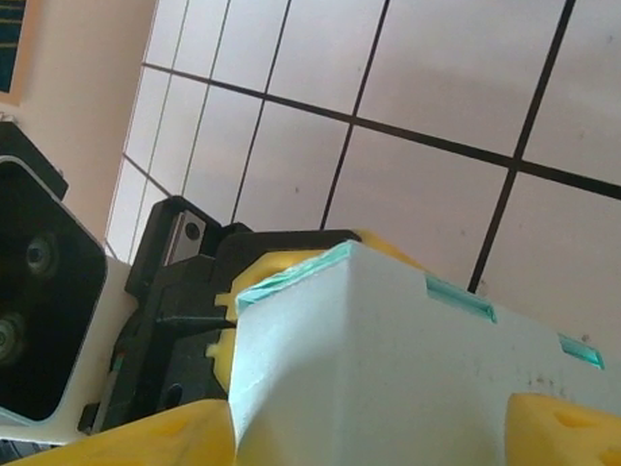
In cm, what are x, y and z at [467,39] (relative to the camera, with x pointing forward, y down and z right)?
(20.3, -7.5, 6.1)

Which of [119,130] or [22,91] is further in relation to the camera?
[119,130]

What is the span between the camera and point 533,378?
0.106 m

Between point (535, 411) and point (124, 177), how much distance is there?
56.7 centimetres

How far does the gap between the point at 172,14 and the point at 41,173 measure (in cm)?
45.8

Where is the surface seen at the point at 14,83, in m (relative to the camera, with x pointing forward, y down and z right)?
(0.593, -0.160, -0.316)

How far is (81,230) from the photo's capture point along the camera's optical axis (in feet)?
0.417

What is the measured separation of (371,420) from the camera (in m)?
0.077

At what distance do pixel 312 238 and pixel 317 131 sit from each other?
0.155m

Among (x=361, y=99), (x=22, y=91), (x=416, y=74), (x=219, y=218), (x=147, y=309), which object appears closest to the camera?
(x=147, y=309)

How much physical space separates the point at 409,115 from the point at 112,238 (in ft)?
1.503

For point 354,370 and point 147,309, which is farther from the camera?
point 147,309

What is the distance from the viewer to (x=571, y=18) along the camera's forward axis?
0.543 ft

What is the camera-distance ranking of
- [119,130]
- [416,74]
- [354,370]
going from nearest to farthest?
[354,370]
[416,74]
[119,130]

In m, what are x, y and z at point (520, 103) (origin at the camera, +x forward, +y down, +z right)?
(0.179, -0.045, 0.073)

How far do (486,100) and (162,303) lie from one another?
0.433 feet

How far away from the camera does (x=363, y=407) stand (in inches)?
3.05

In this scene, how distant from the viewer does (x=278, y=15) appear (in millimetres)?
338

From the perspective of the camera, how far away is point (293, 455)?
80mm

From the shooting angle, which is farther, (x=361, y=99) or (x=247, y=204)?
(x=247, y=204)

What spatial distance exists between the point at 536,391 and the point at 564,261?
0.217ft

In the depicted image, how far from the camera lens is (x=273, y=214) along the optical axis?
1.024ft

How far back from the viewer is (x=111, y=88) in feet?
2.065
